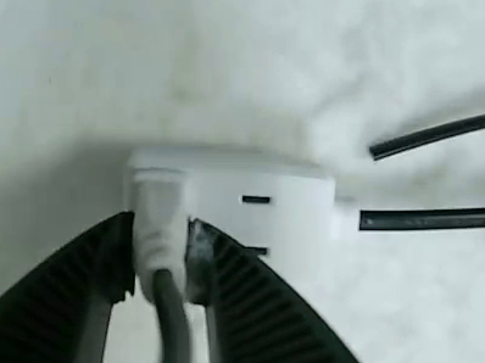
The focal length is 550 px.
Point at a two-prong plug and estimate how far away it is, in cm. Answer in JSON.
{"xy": [152, 206], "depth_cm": 13.1}
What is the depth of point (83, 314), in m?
0.10
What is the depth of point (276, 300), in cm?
10.7
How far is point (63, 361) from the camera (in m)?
0.09
